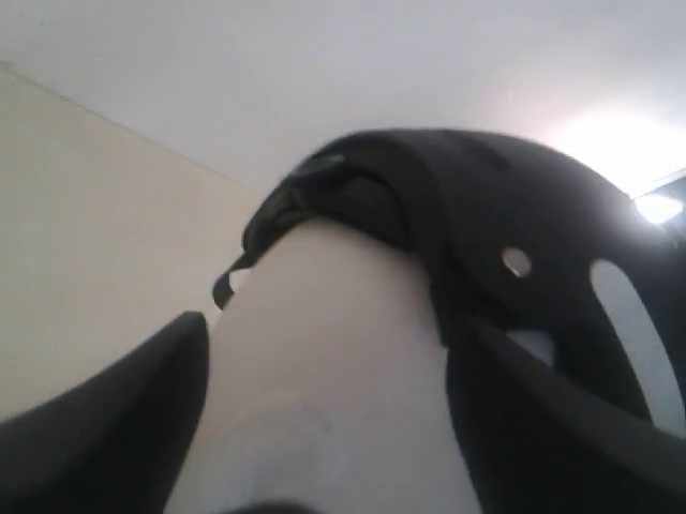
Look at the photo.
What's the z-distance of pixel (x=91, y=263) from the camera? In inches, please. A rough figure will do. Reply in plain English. The range from the camera to pixel (x=91, y=263) is 20 inches.
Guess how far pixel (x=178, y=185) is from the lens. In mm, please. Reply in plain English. The camera is separated from pixel (x=178, y=185) by 728 millimetres.
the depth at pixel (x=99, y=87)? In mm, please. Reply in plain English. Pixel (x=99, y=87) appears at a camera distance of 597 millimetres.
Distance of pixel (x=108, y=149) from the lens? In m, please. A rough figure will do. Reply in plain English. In this image, the depth of pixel (x=108, y=149) is roughly 0.63 metres.
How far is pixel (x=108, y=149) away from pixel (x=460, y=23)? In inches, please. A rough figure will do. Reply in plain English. Pixel (x=460, y=23) lies at a distance from pixel (x=108, y=149) of about 18 inches.
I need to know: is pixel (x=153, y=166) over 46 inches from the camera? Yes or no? No.
